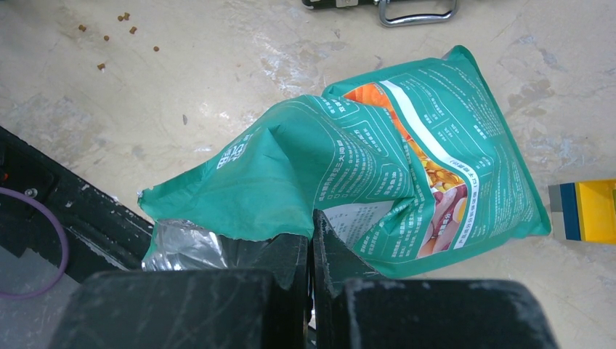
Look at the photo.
[INFO] farther one between the surface at column 388, row 46 and the surface at column 281, row 266: the surface at column 388, row 46
[INFO] farthest of the surface at column 206, row 79 and the surface at column 423, row 86: the surface at column 206, row 79
[INFO] Distance (the surface at column 206, row 79, the surface at column 281, row 266): 41.0 cm
[INFO] the surface at column 88, row 148 depth: 43.7 cm
[INFO] the surface at column 153, row 70 camera depth: 44.2 cm
